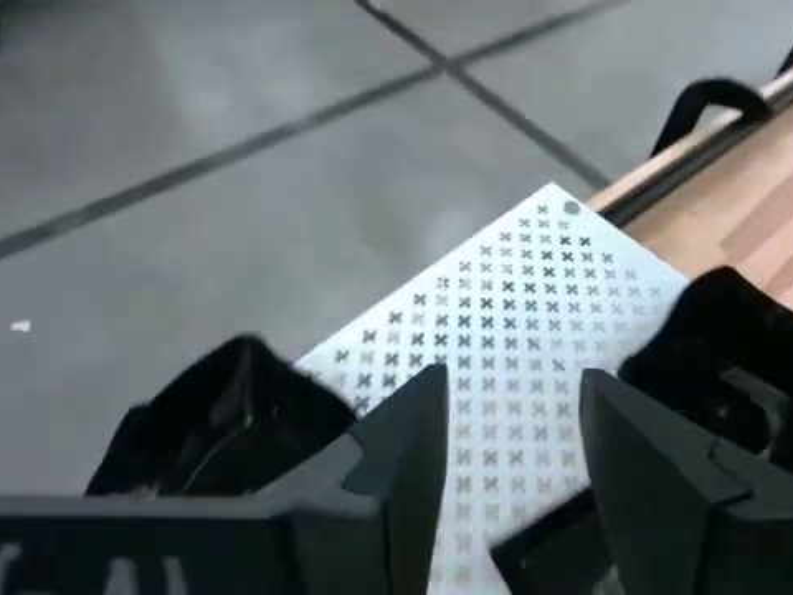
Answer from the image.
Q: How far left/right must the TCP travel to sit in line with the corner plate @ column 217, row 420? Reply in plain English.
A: The lateral shift required before the jaws line up with the corner plate @ column 217, row 420 is 4.0 inches left.
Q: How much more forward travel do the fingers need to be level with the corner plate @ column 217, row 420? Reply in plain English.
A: In the gripper's forward direction, the gap from the tips to the corner plate @ column 217, row 420 measures 2.6 inches.
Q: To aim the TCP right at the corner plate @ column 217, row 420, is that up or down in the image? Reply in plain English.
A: The gripper, to aim squarely at the corner plate @ column 217, row 420, must move in the image down.
